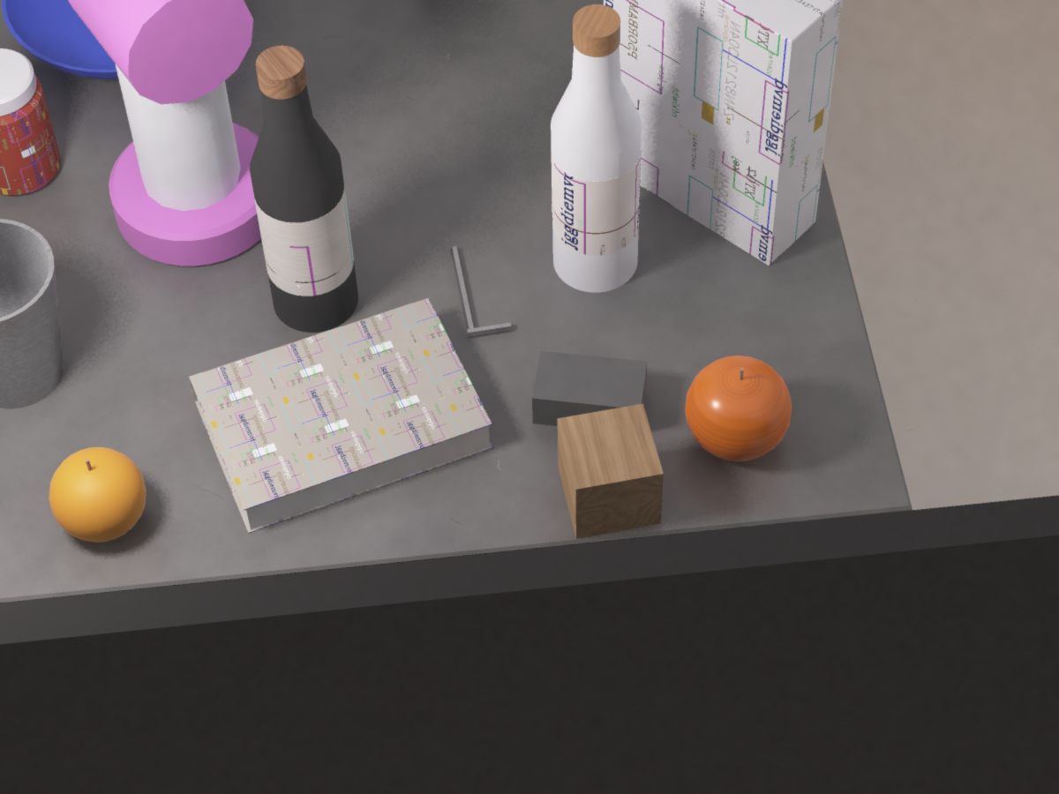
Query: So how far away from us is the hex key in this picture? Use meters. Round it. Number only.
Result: 1.6
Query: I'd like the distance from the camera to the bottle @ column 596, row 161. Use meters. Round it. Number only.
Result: 1.5
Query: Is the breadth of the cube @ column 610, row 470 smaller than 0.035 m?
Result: No.
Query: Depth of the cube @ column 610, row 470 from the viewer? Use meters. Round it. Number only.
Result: 1.4
